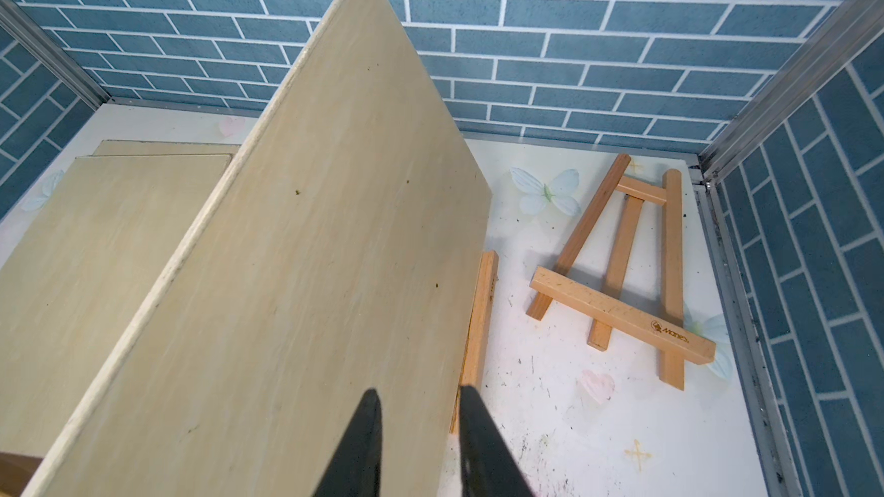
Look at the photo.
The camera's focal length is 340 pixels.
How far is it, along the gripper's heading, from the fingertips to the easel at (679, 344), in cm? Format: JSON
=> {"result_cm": 20.8}
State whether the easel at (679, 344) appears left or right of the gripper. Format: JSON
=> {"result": "right"}
